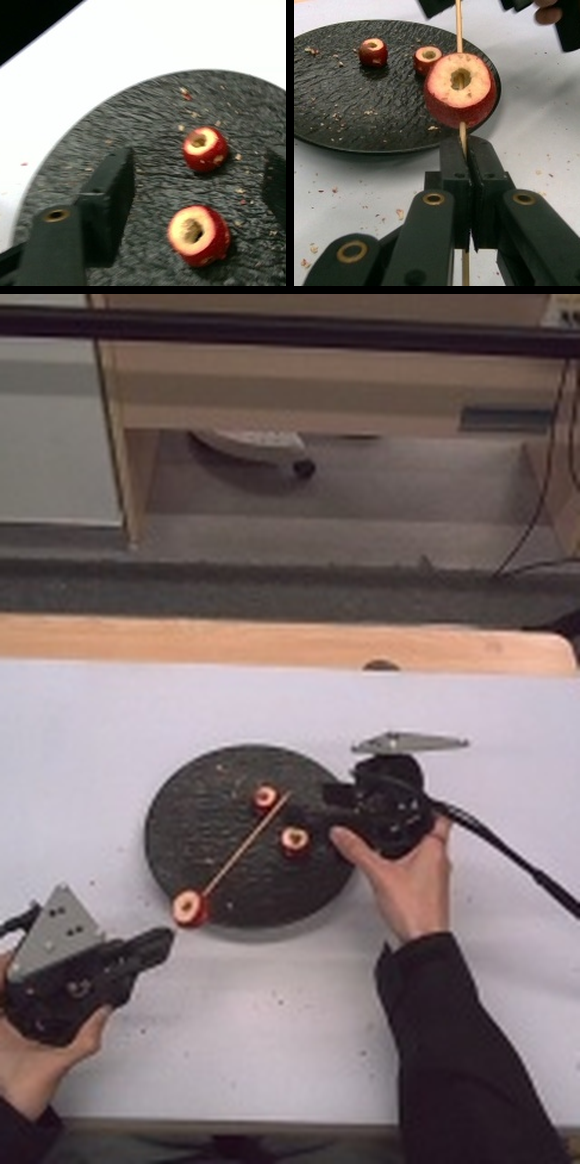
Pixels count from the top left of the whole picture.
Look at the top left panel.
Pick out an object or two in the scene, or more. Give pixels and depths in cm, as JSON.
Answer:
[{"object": "plate", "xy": [163, 119], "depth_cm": 20.6}]

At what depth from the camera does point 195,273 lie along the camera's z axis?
5.19 inches

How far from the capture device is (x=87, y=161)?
21.2 cm

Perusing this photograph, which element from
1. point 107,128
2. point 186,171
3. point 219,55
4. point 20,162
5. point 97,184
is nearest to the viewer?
point 97,184

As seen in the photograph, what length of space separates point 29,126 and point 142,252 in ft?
0.705

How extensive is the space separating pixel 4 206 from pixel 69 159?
0.082 metres

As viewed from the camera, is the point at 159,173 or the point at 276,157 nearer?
the point at 276,157

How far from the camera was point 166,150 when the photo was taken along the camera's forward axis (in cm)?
19.0

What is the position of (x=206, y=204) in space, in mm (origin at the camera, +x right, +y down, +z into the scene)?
(38, 37, 152)

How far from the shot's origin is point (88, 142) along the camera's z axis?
0.725 feet

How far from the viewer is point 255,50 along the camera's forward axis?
0.227 metres

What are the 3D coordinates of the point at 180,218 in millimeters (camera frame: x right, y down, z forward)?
(20, 40, 136)

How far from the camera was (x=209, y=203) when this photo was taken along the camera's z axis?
152 mm

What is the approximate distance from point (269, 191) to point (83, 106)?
22.9 cm

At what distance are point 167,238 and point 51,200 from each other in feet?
0.308

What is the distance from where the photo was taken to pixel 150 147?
19.8cm

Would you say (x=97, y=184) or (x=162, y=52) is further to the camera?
(x=162, y=52)

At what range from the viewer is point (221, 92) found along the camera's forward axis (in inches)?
7.45
